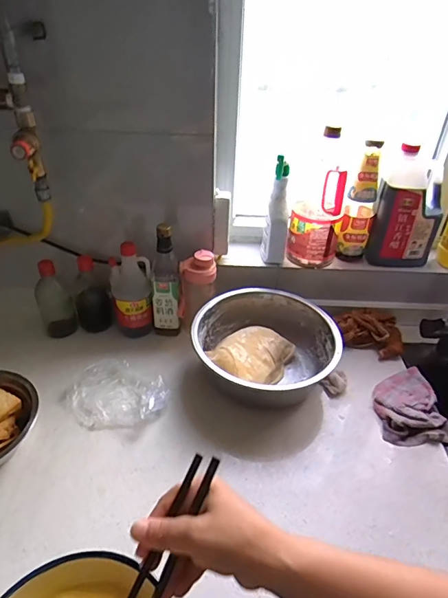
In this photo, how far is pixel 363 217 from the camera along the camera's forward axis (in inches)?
39.51

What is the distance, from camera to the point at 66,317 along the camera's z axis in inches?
38.79

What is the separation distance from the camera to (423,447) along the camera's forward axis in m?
0.788

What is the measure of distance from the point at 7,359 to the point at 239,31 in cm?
84.1

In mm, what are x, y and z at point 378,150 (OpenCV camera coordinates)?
(334, -319, 902)

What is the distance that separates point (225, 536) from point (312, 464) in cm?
47.3

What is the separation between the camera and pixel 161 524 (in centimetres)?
33.2

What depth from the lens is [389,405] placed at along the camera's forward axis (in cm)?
83.6

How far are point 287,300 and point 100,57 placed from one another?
2.119ft

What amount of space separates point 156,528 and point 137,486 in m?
0.391

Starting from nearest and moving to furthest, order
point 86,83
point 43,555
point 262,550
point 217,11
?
point 262,550, point 43,555, point 217,11, point 86,83

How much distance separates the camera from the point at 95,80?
875 mm

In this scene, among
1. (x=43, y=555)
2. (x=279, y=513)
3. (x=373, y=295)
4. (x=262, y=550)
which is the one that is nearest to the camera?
(x=262, y=550)

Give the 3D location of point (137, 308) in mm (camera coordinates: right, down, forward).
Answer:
(-194, 21, 932)

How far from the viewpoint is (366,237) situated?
1014 millimetres

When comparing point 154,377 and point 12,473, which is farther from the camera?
point 154,377

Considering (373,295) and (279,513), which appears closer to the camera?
(279,513)

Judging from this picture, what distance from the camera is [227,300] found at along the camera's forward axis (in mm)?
977

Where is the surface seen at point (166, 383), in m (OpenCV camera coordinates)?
(-0.117, 0.173, 0.850)

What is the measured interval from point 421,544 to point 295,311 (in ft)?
1.636

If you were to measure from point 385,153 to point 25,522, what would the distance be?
3.162 ft

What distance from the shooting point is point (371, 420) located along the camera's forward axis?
32.96 inches
